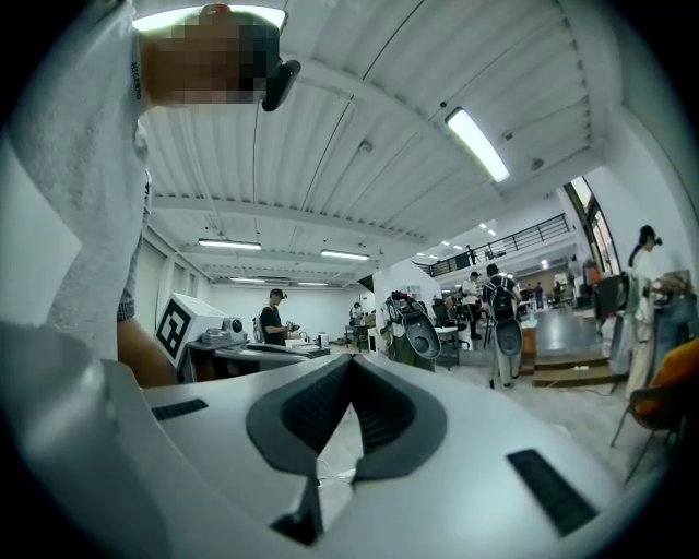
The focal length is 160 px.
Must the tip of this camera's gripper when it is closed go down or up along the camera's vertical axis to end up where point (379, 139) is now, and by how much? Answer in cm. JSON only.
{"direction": "up", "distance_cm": 139.0}

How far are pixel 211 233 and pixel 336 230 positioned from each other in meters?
2.484

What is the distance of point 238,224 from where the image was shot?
2466 millimetres

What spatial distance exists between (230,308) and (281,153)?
5014mm

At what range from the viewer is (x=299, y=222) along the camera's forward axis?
2.357m

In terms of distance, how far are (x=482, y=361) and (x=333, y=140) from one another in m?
3.865

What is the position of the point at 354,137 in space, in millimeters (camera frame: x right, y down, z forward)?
(35, -1327, 1286)

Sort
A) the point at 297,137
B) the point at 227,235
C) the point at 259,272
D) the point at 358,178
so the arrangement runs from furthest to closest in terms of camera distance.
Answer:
the point at 259,272 > the point at 227,235 > the point at 358,178 > the point at 297,137

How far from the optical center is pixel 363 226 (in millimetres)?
2851

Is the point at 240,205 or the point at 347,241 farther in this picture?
the point at 347,241

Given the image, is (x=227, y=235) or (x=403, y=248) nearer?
(x=227, y=235)

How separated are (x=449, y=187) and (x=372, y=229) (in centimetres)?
145.2

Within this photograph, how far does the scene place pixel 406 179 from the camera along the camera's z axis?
186.4 cm

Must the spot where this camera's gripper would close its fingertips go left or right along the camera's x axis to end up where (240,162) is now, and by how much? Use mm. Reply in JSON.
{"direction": "left", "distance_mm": 1168}

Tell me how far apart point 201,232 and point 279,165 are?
2.316 m

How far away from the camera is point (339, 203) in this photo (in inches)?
90.07

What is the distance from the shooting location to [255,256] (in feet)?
11.802

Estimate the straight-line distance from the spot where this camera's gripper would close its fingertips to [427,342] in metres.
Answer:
1.510

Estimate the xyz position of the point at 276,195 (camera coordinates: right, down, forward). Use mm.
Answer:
(-996, -1094, 1986)

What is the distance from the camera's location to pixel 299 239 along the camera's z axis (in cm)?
329.8

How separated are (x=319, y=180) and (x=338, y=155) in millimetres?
420

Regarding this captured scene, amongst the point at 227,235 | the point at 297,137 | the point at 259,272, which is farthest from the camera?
the point at 259,272

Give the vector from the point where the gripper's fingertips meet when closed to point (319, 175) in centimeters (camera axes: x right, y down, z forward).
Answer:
(-35.9, -124.6, 162.9)

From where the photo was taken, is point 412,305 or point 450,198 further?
point 450,198

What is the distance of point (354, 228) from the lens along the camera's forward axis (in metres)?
2.762

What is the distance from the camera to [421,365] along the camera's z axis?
1.389 meters

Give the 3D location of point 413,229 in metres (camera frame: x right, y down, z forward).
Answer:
(1.279, -0.964, 3.181)
